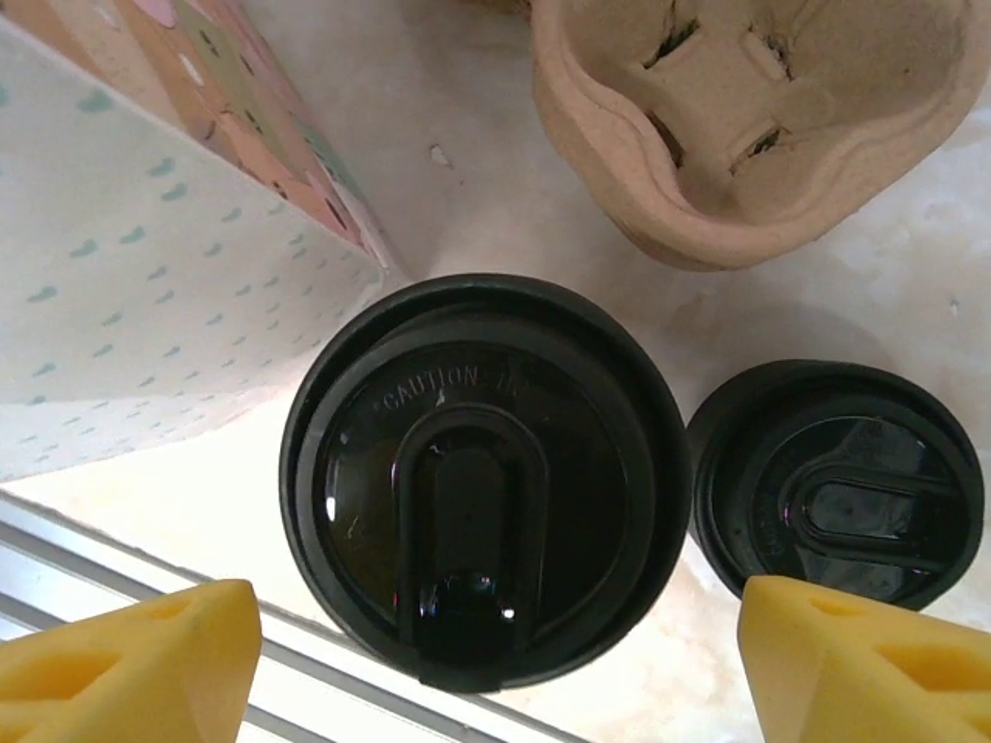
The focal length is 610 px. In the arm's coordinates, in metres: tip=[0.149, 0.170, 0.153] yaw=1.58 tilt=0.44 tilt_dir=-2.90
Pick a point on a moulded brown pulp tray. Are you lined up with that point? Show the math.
Moulded brown pulp tray: at (728, 127)
Where the gripper would land: (510, 564)
Offset right in the picture ≈ 0.061 m
Offset up in the picture ≈ 0.109 m
Picture right, in the arm's axes = (cos(yaw), sin(yaw)) = (cos(1.58), sin(1.58)) = (-0.009, 1.000)
Picture up, in the arm's axes = (-sin(yaw), cos(yaw)) = (-1.000, -0.009)
Move = offset right × picture right + offset up × picture up = 0.061 × (-0.009, 1.000) + 0.109 × (-1.000, -0.009) = (-0.110, 0.060) m
Target = tip + move = (0.149, 0.170) + (-0.110, 0.060) = (0.039, 0.230) m
Length of the move = √((-0.110)² + 0.060²) = 0.125 m
Lined up (within 0.02 m)? 0.125 ≥ 0.02, so no
